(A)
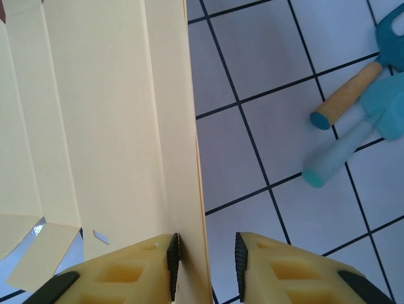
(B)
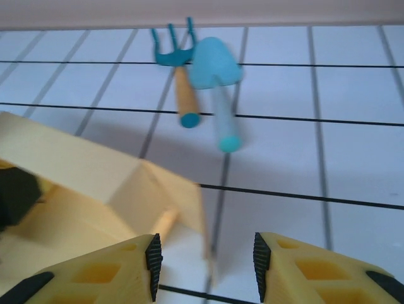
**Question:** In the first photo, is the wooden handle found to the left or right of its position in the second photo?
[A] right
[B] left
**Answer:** A

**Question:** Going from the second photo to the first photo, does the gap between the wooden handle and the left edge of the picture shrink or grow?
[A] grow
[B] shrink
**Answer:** A

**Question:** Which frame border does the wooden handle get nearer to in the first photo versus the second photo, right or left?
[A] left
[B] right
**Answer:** B

